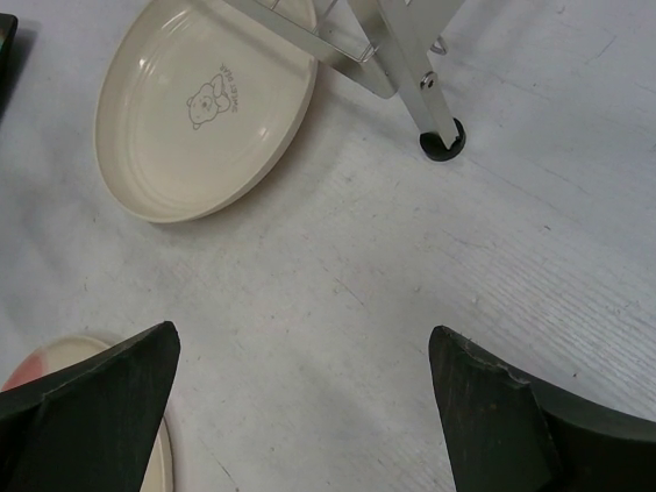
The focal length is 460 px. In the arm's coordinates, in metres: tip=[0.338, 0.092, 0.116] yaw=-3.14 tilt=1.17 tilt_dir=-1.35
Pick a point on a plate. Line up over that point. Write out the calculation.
Plate: pixel (206, 95)
Going straight down, the gripper lands at: (397, 359)
Gap right in the picture ≈ -0.137 m
Gap up in the picture ≈ 0.194 m
Picture right, in the arm's axes = (cos(yaw), sin(yaw)) = (cos(-3.14), sin(-3.14)) = (-1.000, -0.002)
Picture up, in the arm's axes = (-sin(yaw), cos(yaw)) = (0.002, -1.000)
Move = gap right × picture right + gap up × picture up = -0.137 × (-1.000, -0.002) + 0.194 × (0.002, -1.000) = (0.137, -0.194) m
Target = tip + move = (0.338, 0.092) + (0.137, -0.194) = (0.475, -0.102) m
Distance to move = √(0.137² + (-0.194)²) = 0.237 m
Lined up already (within 0.02 m)? 0.237 ≥ 0.02, so no
